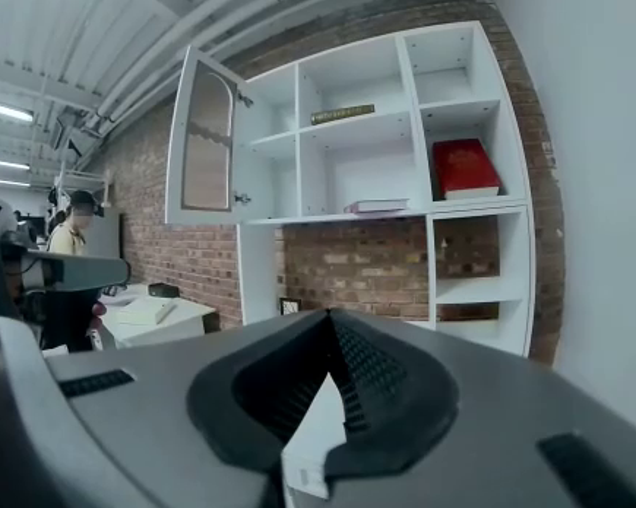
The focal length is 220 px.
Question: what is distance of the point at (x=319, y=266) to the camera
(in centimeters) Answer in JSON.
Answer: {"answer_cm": 107.2}

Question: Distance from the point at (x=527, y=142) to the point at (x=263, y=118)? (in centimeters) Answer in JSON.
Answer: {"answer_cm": 120.6}

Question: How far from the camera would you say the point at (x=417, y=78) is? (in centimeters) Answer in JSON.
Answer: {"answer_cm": 68.8}

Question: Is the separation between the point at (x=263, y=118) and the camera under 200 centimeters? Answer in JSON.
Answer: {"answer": true}

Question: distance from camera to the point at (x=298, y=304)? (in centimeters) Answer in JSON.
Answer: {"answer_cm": 104.6}

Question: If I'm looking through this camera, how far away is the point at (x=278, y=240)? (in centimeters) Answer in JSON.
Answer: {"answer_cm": 115.2}

